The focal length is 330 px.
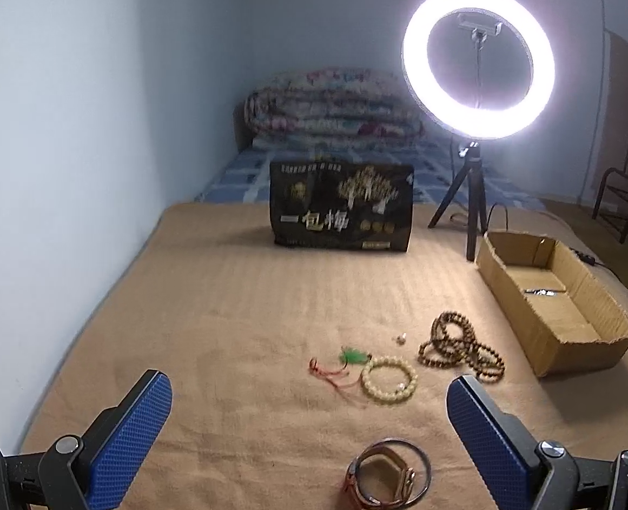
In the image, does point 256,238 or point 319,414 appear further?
point 256,238

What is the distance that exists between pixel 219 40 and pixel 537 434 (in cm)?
125.5

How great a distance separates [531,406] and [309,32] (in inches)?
65.78

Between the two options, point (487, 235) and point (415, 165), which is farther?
point (415, 165)

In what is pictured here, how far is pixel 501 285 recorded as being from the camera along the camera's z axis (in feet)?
1.357

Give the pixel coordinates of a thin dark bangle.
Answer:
[386, 474]

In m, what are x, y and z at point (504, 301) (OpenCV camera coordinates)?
(0.266, 0.060, 0.409)

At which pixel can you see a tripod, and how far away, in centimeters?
(477,61), 42.9 centimeters

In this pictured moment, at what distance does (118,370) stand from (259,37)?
1590mm

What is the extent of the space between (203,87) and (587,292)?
3.361 feet

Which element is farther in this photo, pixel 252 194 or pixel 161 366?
pixel 252 194

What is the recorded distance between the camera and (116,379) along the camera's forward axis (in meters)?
0.317

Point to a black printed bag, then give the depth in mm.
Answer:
(341, 206), 543 mm

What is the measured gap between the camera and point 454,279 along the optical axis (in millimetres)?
490

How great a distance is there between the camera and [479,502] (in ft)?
0.666

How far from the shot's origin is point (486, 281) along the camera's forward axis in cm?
47.4

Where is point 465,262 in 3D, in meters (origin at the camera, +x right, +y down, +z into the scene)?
(0.263, 0.010, 0.539)

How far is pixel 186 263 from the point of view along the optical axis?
20.85 inches

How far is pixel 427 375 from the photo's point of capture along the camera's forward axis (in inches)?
13.10

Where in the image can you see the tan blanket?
(224, 318)

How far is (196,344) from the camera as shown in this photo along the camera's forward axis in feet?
1.223
